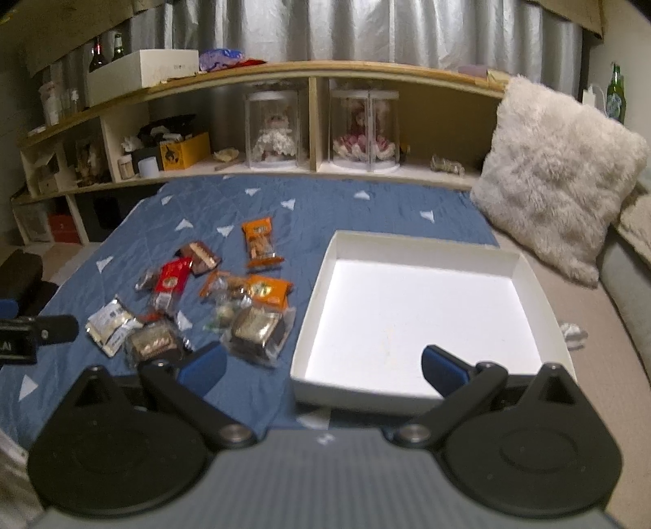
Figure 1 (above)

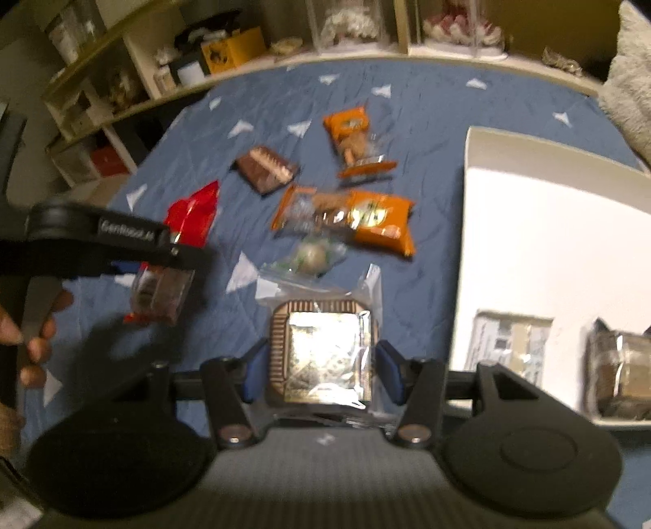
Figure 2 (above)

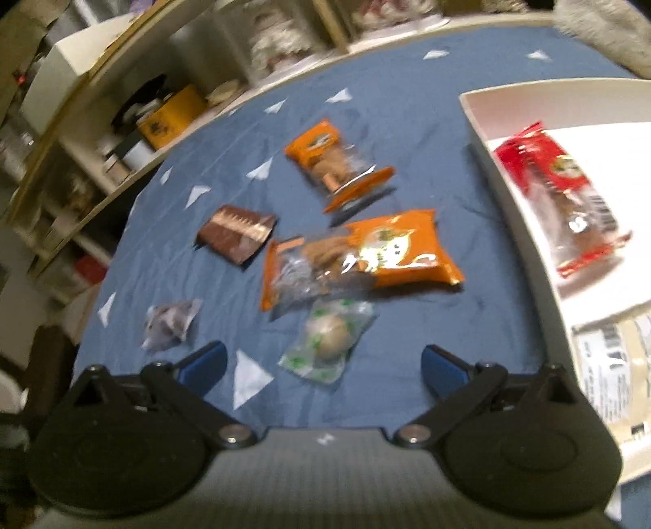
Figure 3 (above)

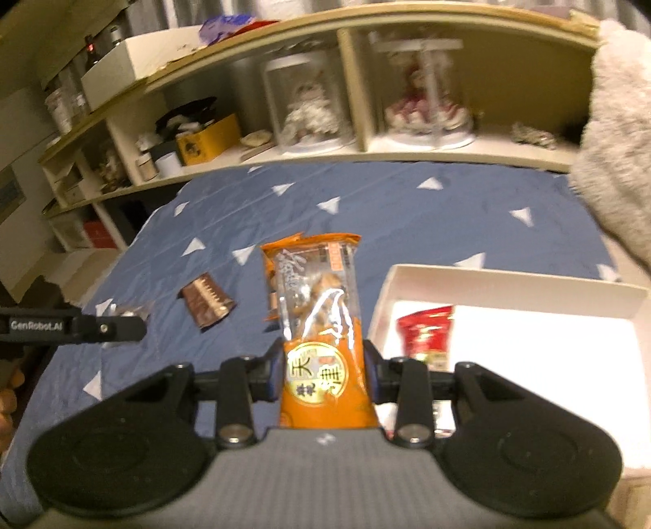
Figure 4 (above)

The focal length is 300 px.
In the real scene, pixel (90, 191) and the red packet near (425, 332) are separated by 133.0 centimeters, point to point.
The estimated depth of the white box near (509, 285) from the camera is 26.8 centimeters.
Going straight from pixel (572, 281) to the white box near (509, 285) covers 7.6 centimeters.
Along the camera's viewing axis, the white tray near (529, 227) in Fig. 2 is 24.5 centimeters out.
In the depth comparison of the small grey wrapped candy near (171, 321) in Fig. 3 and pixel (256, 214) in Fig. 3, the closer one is the small grey wrapped candy near (171, 321) in Fig. 3.
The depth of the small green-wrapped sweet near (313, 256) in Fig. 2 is 26.0 centimeters.
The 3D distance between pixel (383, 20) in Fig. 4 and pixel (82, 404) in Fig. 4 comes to 73.1 centimeters.
